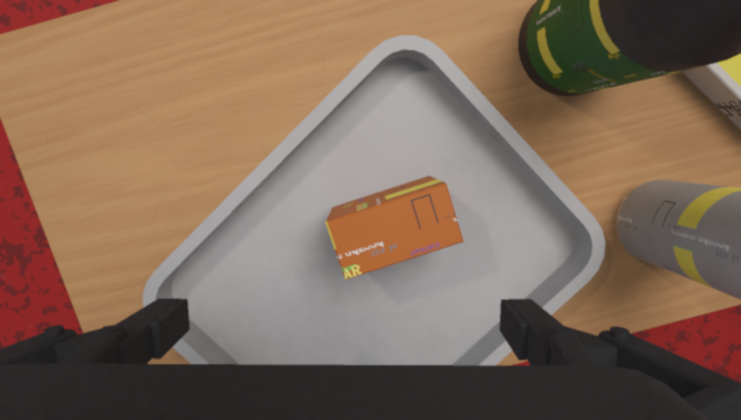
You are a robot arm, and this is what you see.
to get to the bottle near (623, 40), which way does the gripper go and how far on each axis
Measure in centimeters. Right: 11 cm; up: 10 cm; forward: 4 cm.
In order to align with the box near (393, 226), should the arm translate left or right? Right.
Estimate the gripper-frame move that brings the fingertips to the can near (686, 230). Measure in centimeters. Right: 17 cm; up: 1 cm; forward: 8 cm.
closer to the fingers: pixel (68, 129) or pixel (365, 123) Pixel (365, 123).
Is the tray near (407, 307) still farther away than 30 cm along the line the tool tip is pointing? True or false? False.
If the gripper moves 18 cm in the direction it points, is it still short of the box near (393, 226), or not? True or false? False.
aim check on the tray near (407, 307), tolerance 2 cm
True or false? False.
